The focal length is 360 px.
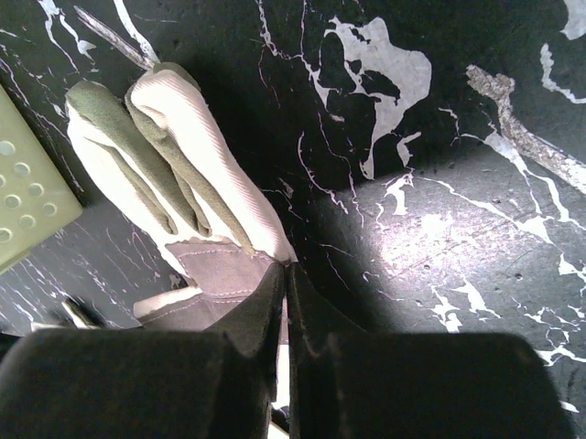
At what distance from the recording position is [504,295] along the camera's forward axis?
0.15 meters

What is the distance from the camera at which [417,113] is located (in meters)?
0.12

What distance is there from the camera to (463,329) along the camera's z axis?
16.6 cm

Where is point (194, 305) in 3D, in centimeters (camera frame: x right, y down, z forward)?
(-6.4, 5.3, 23.1)

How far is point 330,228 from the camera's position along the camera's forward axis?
16.8 centimetres

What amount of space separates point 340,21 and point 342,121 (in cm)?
3.4

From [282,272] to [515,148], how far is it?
0.09m

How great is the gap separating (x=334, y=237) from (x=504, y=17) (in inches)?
4.08

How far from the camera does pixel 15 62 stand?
8.14 inches

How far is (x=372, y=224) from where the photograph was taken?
0.514ft

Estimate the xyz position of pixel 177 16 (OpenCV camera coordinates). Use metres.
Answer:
(-0.047, -0.083, 0.143)

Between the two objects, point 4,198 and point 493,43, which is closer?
point 493,43

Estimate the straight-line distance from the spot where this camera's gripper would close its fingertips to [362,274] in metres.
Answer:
0.04

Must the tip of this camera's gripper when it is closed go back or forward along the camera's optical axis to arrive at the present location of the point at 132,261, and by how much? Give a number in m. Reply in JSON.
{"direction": "forward", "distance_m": 0.127}

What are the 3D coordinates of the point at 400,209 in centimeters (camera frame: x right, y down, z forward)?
(4.4, -0.6, 14.6)

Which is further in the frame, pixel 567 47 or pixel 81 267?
pixel 81 267

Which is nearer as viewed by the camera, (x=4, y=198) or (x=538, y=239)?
(x=538, y=239)

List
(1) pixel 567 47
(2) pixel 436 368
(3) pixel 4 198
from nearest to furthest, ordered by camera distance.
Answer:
(2) pixel 436 368, (1) pixel 567 47, (3) pixel 4 198

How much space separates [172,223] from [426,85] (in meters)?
0.12

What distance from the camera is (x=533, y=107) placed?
106 millimetres

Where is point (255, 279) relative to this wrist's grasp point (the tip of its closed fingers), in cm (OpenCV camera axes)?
(-1.6, 0.7, 2.2)

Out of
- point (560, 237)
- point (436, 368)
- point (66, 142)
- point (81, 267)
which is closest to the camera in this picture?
point (436, 368)

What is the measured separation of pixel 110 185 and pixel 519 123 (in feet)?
0.56

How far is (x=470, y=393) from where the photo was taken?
0.03 metres

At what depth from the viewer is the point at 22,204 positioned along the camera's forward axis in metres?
0.22

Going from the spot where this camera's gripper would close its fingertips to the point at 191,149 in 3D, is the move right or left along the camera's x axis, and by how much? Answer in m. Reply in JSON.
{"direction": "left", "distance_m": 0.032}

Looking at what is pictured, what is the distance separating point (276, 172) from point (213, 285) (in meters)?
0.07
